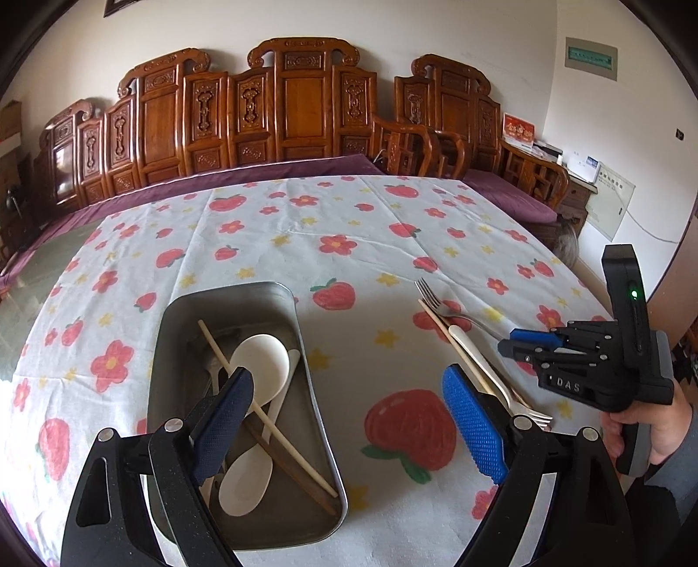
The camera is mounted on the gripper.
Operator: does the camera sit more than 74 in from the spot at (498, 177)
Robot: No
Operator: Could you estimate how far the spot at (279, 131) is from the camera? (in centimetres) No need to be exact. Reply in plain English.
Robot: The z-distance from the camera to the spot at (279, 131) is 106 cm.
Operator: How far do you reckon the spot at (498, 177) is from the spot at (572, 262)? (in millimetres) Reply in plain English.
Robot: The spot at (498, 177) and the spot at (572, 262) sit about 806 mm from each other.
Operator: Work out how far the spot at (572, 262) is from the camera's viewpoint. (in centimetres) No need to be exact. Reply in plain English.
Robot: The distance between the lens and the spot at (572, 262) is 134 cm.
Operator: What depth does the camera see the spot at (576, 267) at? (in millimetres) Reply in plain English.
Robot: The spot at (576, 267) appears at a camera distance of 1347 mm.
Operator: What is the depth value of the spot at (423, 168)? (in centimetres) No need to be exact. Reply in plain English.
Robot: The z-distance from the camera to the spot at (423, 168) is 77 cm.
